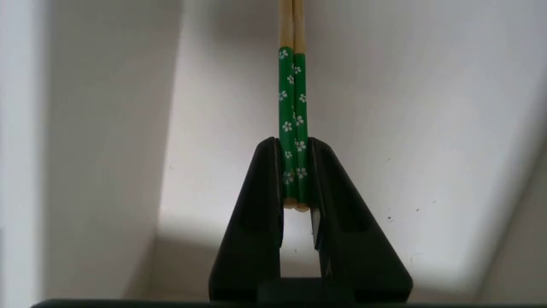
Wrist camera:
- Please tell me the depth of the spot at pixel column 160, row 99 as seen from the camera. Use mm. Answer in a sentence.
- It's roughly 215 mm from the lens.
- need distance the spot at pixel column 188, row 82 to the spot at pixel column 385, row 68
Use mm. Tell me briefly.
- Looks like 166 mm.
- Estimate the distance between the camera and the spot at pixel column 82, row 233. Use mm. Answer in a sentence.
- Its depth is about 149 mm.
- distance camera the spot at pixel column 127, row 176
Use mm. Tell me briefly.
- Around 188 mm.
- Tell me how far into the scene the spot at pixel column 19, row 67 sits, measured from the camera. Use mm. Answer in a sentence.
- I'd say 103 mm.
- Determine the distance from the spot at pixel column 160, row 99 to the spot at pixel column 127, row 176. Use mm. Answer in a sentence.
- I'd say 64 mm.
